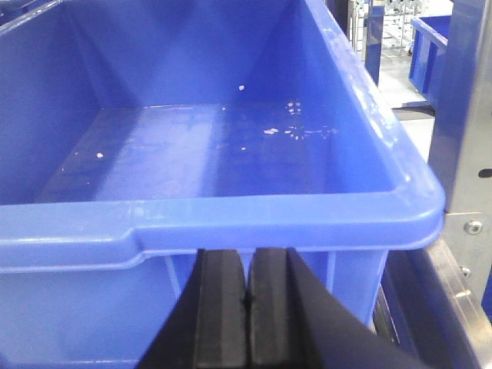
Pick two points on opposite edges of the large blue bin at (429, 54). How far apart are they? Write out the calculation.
Real span ~ 20.8 cm
Edge pixels: (428, 102), (431, 17)
Span in pixels = sqrt((431 - 428)**2 + (102 - 17)**2) = 85 px
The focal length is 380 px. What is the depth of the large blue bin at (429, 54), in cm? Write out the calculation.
Depth = focal length * real span / span in pixels = 380 * 20.8 / 85 = 93.0 cm
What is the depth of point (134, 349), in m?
0.209
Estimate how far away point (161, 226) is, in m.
0.141
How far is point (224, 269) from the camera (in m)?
0.097
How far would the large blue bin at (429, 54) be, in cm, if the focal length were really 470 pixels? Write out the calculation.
Depth = focal length * real span / span in pixels = 470 * 20.8 / 85 = 115.0 cm
